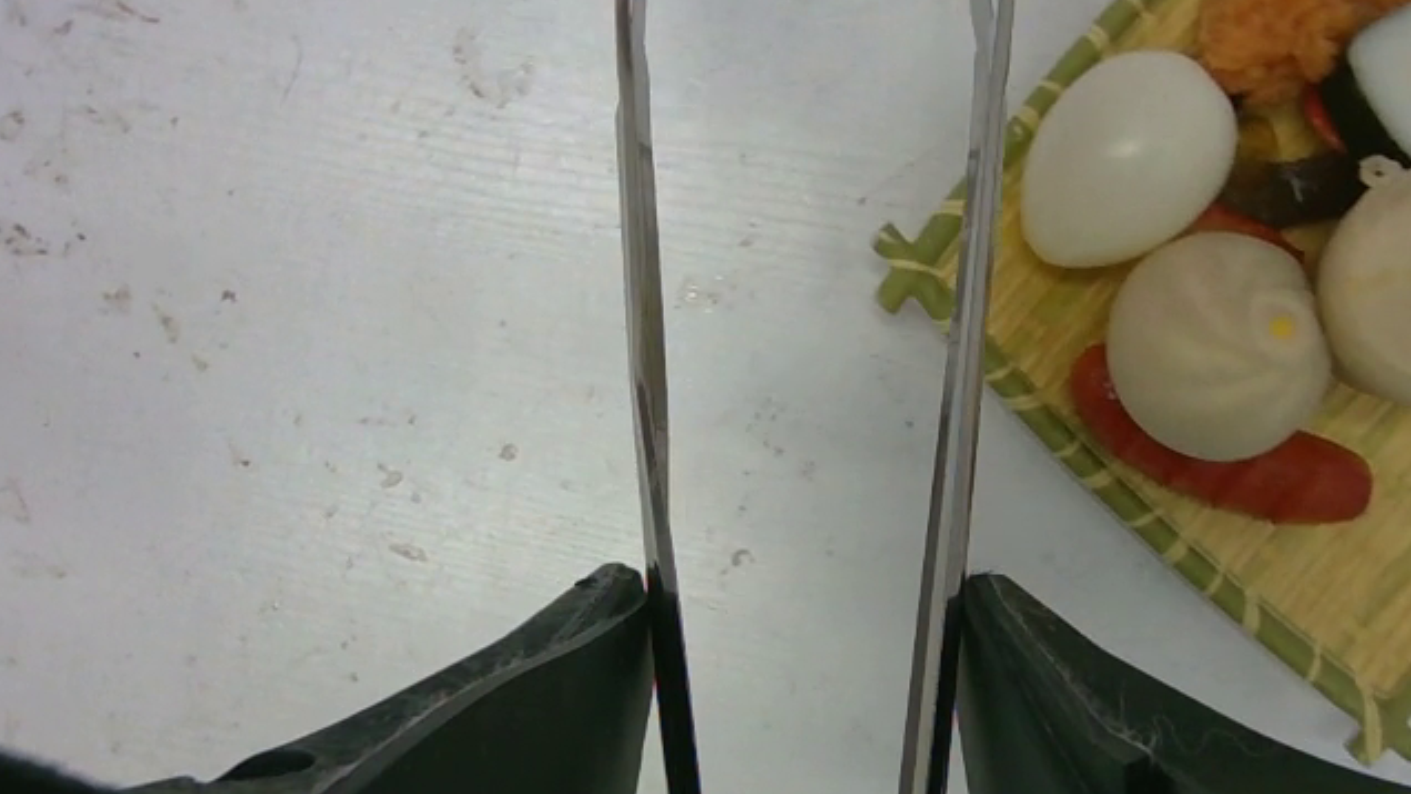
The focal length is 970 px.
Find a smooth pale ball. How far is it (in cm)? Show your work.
Location: (1134, 138)
Endpoints: (1058, 99), (1186, 228)
Apparent size = sqrt((1186 - 1058)**2 + (228 - 99)**2) = 182 px
Actual size ~ 4.6 cm
Depth = focal length * actual size / apparent size = 970 * 4.6 / 182 = 24.5 cm
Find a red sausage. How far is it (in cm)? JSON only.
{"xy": [1305, 482], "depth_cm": 26.6}
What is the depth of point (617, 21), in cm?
27.5
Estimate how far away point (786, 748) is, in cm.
31.0
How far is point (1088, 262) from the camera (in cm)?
25.7
